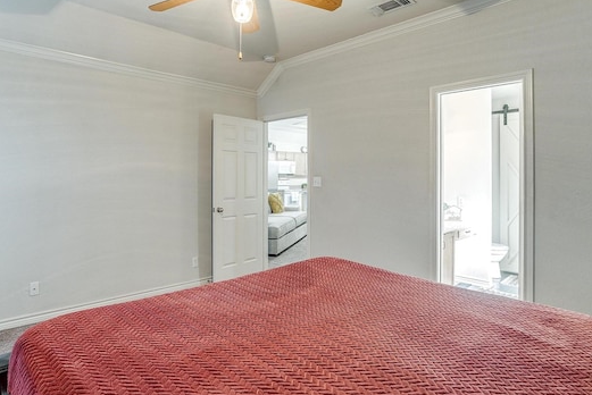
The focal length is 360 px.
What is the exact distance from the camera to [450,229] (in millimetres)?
3827

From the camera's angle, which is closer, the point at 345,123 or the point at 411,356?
the point at 411,356

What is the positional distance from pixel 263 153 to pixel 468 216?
2.60 metres

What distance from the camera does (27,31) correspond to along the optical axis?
2.72m

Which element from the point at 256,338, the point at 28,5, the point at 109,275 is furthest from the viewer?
the point at 109,275

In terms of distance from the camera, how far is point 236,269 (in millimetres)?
4301

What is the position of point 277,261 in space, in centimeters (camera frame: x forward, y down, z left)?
(541, 96, 29)

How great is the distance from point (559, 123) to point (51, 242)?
409 cm

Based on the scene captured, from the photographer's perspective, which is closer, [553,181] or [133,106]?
[553,181]

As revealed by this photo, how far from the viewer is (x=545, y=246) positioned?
265 centimetres

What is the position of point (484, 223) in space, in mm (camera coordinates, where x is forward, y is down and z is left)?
(4334, 290, -2168)

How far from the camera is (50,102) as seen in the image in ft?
9.84

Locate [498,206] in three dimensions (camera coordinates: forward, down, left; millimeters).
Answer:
(5048, 108, -2706)

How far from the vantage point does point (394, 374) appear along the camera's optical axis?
107 centimetres

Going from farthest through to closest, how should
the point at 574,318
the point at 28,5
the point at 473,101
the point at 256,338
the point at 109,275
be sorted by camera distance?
the point at 473,101
the point at 109,275
the point at 28,5
the point at 574,318
the point at 256,338

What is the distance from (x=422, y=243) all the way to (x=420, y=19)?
6.37 feet

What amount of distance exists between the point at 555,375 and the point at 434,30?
2847 millimetres

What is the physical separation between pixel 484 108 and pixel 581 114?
1881 millimetres

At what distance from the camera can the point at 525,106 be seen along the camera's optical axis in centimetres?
269

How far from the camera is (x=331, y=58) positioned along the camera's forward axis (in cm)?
385

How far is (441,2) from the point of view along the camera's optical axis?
2885 mm

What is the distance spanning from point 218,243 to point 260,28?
2301 millimetres

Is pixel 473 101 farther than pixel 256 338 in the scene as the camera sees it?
Yes
